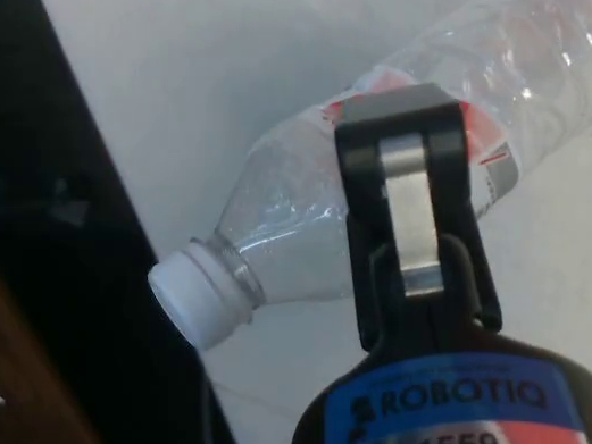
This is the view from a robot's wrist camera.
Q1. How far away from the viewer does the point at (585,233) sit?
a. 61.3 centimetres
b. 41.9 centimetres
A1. b. 41.9 centimetres

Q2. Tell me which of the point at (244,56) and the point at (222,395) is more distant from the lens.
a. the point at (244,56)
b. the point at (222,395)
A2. b. the point at (222,395)

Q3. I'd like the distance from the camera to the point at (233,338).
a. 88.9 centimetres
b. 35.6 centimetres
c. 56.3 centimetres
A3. c. 56.3 centimetres

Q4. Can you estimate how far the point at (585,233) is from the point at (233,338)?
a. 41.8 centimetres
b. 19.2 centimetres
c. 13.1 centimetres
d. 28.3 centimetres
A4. d. 28.3 centimetres

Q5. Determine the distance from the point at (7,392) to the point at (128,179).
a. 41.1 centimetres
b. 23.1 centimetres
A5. a. 41.1 centimetres

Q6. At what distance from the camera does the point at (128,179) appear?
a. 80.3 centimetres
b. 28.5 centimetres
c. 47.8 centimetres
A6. c. 47.8 centimetres

